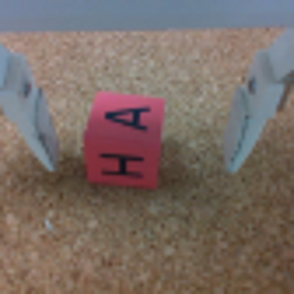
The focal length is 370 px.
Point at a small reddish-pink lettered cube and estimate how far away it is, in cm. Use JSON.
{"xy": [124, 138], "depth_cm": 16.6}
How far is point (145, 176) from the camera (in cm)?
18.1
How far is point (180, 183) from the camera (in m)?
0.194
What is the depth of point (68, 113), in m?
0.224
